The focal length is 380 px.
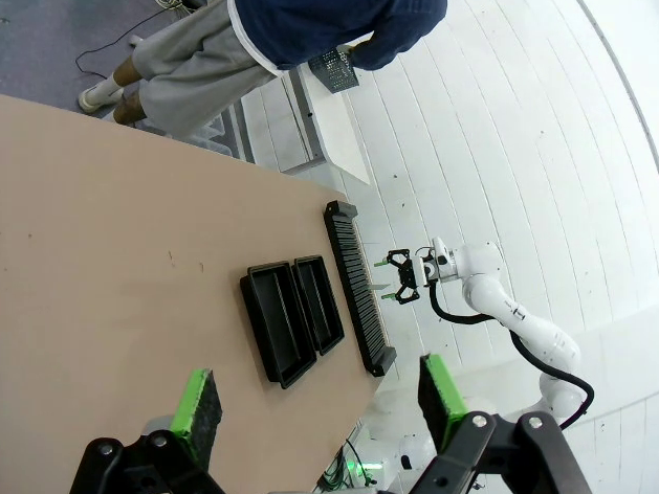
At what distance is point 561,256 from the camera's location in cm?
174.6

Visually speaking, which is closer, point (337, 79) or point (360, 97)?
point (337, 79)

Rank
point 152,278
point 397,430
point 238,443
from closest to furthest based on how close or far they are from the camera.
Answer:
1. point 152,278
2. point 238,443
3. point 397,430

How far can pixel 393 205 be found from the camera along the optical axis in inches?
82.54

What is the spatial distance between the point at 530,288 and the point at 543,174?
0.611 metres

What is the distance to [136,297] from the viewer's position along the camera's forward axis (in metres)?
0.369

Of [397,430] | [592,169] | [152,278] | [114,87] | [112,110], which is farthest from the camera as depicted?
[397,430]

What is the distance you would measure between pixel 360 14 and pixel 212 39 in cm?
46.6

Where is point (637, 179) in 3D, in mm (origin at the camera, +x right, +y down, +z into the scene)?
(1685, -377, 1564)

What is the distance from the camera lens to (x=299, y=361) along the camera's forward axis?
64.0cm

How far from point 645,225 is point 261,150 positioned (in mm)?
2434

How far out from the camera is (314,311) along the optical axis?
76.3 cm

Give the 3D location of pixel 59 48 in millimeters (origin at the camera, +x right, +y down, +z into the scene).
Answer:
(-1153, -855, 1163)

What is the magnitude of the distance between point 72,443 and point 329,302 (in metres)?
0.611

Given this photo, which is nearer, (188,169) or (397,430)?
(188,169)

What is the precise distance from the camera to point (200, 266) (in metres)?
0.487

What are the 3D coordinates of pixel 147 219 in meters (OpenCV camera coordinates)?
(-0.216, -0.033, 0.414)

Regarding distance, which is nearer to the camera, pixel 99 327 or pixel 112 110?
pixel 99 327

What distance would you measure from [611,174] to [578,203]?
0.271 m

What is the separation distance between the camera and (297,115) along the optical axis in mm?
2381

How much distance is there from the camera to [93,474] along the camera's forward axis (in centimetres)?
7.2

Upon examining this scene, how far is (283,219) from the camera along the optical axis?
2.505 ft

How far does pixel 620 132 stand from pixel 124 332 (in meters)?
2.330
